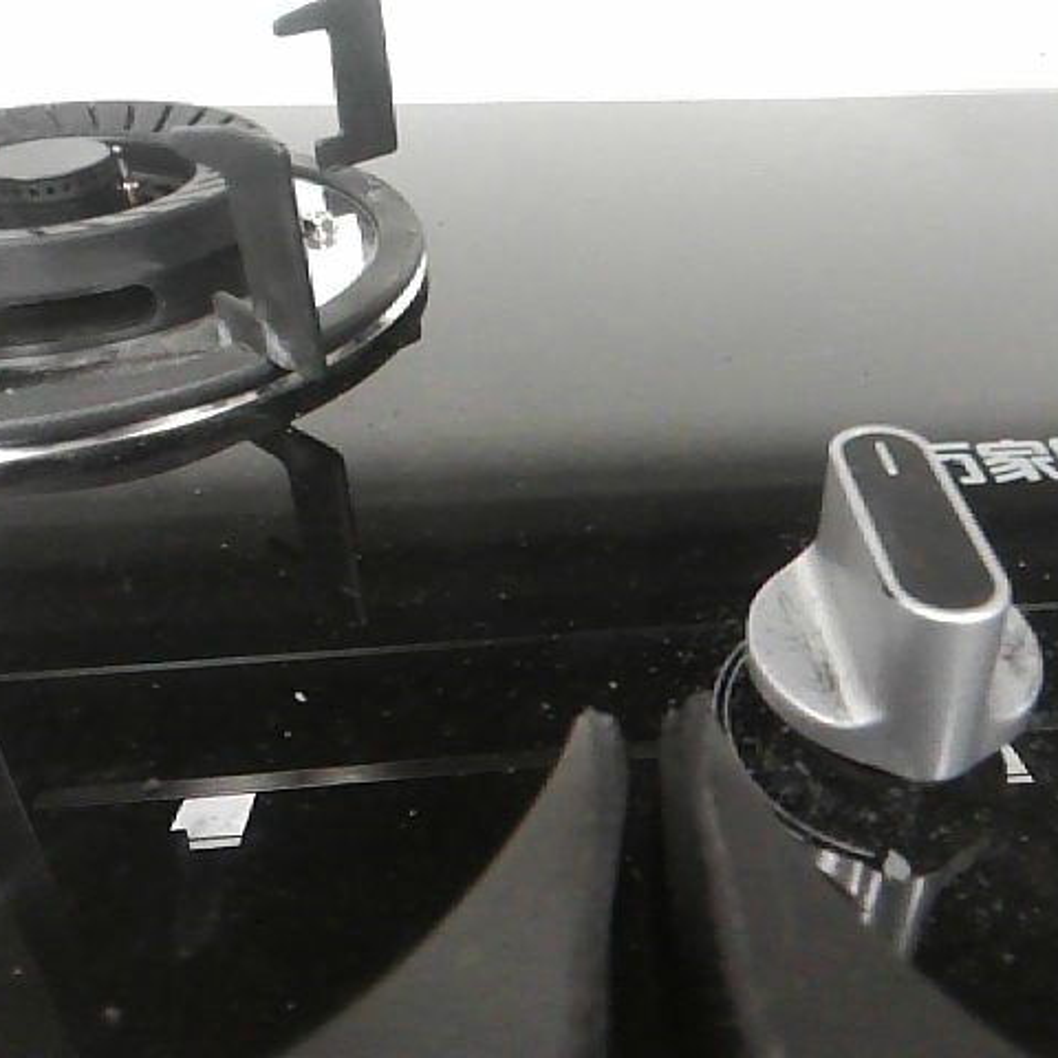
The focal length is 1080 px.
Query: I'd like to know the width of the silver control knob @ (898, 607).
Options: 2.3 inches | 1.0 inches | 1.5 inches
Result: 1.5 inches
